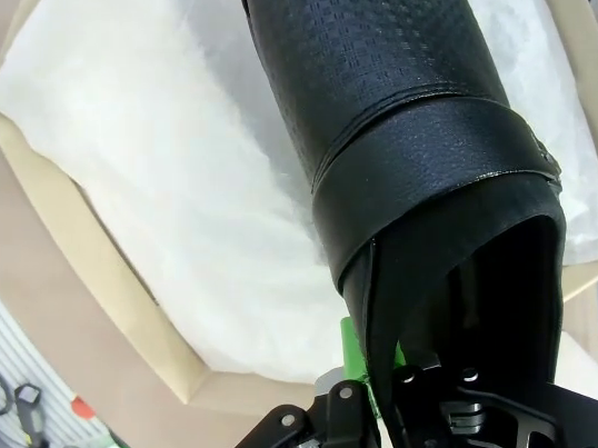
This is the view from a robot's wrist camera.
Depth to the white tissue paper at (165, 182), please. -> approx. 10.0 in
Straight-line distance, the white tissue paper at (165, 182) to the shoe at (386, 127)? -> approx. 7.6 in
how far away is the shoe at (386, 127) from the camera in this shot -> approx. 3.7 in
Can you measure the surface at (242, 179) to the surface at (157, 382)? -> approx. 12.2 in
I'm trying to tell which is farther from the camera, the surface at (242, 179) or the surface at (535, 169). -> the surface at (242, 179)
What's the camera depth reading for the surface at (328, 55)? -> approx. 4.0 in
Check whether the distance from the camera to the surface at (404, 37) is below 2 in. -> no
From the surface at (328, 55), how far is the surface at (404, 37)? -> approx. 0.8 in
